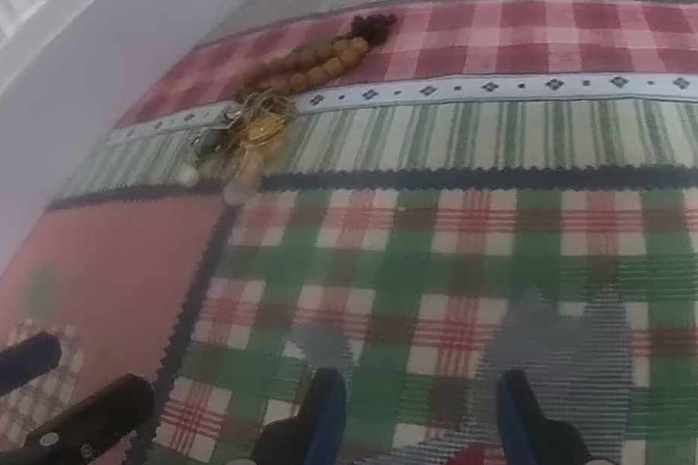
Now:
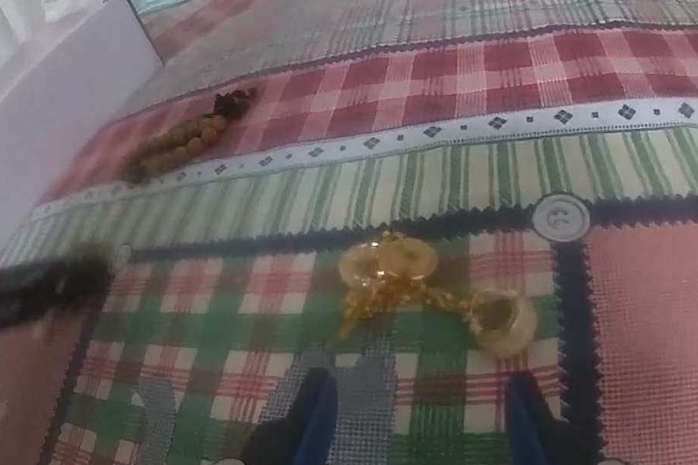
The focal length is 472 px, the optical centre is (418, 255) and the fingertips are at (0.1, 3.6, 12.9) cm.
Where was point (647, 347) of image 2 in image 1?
out of view
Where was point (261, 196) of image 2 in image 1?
[433, 127]
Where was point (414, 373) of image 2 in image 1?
[646, 324]
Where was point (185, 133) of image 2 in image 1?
[315, 54]
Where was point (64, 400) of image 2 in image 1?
[177, 349]
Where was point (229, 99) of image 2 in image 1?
[370, 22]
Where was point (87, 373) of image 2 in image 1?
[210, 317]
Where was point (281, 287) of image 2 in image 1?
[480, 225]
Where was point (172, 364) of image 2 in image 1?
[341, 308]
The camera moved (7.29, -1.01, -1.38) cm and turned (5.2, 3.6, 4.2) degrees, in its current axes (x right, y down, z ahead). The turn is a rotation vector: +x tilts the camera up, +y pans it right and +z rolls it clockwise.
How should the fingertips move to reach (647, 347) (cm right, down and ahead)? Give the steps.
Same point in image 1: out of view, so can't triangulate
Depth ≈ 14.6 cm
Right of the camera ≈ 7.9 cm
Down from the camera ≈ 3.2 cm
From the fingertips = (right, down, depth) - fingertips = (7.9, 3.2, 14.6) - (0.1, 3.6, 12.9) = (7.8, -0.4, 1.7) cm
Would the fingertips close on that exact spot? no
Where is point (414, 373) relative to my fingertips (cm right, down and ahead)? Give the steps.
Same point in image 1: (646, 324)
Lens distortion: too large to triangulate
Depth ≈ 16.3 cm
Right of the camera = (x - centre x) × depth / focal length = (414 - 418) × 16.3 / 472 = -0.1 cm
Down from the camera = (y - centre y) × depth / focal length = (373 - 255) × 16.3 / 472 = 4.1 cm
From the fingertips = (right, down, depth) - fingertips = (-0.1, 4.1, 16.3) - (0.1, 3.6, 12.9) = (-0.2, 0.5, 3.4) cm
Would the fingertips close on that exact spot? no
